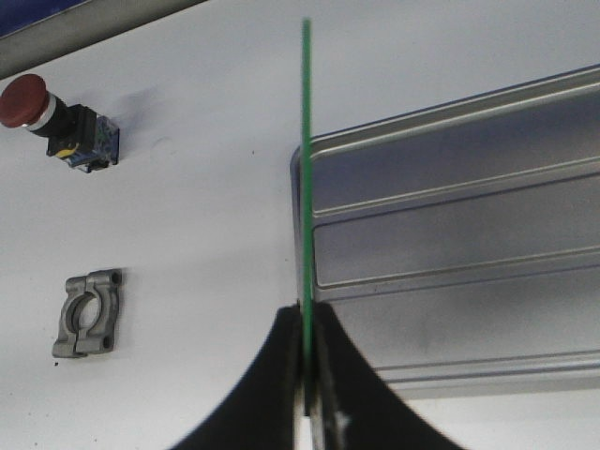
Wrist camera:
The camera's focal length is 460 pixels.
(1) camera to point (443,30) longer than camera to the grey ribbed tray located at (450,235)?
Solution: yes
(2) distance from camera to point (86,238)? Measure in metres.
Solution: 0.342 m
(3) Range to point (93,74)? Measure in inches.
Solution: 16.0 in
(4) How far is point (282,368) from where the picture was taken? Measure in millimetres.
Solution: 83 mm
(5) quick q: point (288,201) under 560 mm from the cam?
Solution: yes
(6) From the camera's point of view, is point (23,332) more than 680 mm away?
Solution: no
